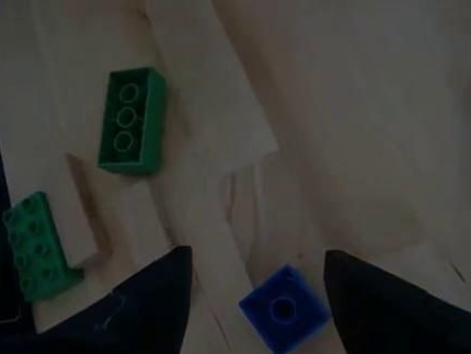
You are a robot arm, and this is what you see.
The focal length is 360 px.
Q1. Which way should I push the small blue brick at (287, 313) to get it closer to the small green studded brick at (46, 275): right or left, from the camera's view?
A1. left

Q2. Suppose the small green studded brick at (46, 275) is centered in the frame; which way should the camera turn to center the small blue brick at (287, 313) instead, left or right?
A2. right

